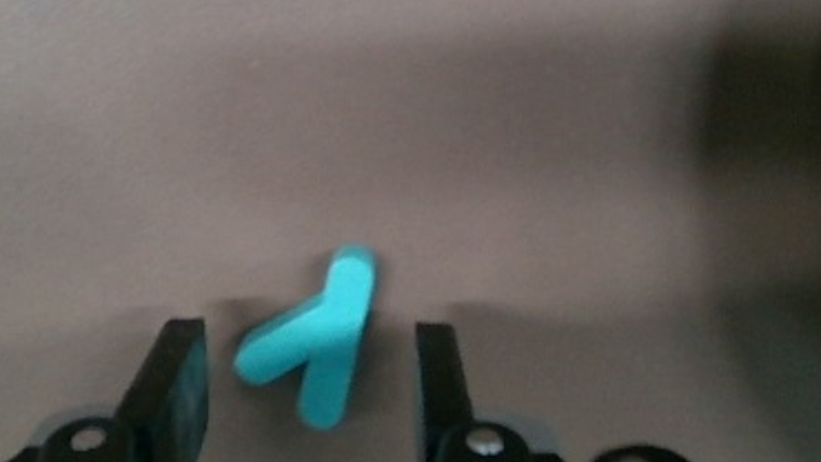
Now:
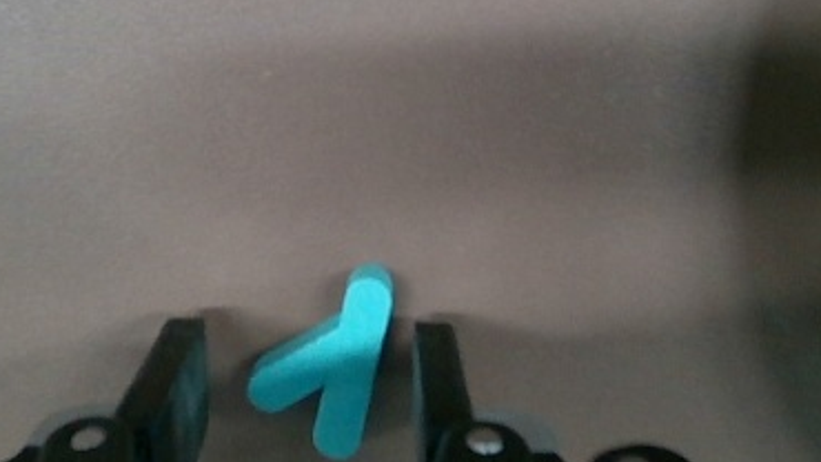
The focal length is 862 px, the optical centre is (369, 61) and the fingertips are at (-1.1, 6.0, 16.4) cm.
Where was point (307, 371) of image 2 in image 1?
[292, 345]
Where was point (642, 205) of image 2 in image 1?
[611, 190]
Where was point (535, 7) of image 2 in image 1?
[510, 1]
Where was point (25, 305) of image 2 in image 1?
[25, 285]
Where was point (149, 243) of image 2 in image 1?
[143, 224]
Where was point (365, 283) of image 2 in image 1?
[347, 262]
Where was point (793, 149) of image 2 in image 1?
[754, 138]
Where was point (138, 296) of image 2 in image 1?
[134, 275]
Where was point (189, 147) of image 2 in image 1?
[181, 133]
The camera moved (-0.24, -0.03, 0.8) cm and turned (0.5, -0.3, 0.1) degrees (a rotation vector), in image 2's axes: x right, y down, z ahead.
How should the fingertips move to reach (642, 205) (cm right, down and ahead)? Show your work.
Match in image 1: (611, 190)
Lens distortion: small
Without the rotation = (611, 190) rotated by (-0.5, 0.3, -0.1) degrees = (616, 197)
Parallax in x = 616 − 642 = -26 px
Pixels from centre = 616 − 369 = 247 px
Depth = (focal length × move right − pixels from centre × move ahead) / parallax = (862 × (-0.24) − 247 × 0.8) / (-26) = (-206.88 − 197.6) / (-26) = -404.48 / (-26) = 15.6 cm
Right of the camera = (x − centre x) × depth / focal length = (642 − 369) × 15.6 / 862 = 4.9 cm
Down from the camera = (y − centre y) × depth / focal length = (205 − 61) × 15.6 / 862 = 2.6 cm
From the fingertips = (right, down, depth) − fingertips = (4.9, 2.6, 15.6) − (-1.1, 6.0, 16.4) = (6.0, -3.4, -0.8) cm
Between the fingers? no
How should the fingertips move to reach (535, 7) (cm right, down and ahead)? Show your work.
Match in image 1: (510, 1)
Lens distortion: small
Without the rotation = (510, 1) rotated by (-0.5, 0.3, -0.1) degrees = (514, 8)
Parallax in x = 514 − 535 = -21 px
Pixels from centre = 514 − 369 = 145 px
Depth = (focal length × move right − pixels from centre × move ahead) / parallax = (862 × (-0.24) − 145 × 0.8) / (-21) = (-206.88 − 116) / (-21) = -322.88 / (-21) = 15.4 cm
Right of the camera = (x − centre x) × depth / focal length = (535 − 369) × 15.4 / 862 = 3.0 cm
Down from the camera = (y − centre y) × depth / focal length = (7 − 61) × 15.4 / 862 = -1.0 cm
From the fingertips = (right, down, depth) − fingertips = (3.0, -1.0, 15.4) − (-1.1, 6.0, 16.4) = (4.1, -7.0, -1.0) cm
Between the fingers? no
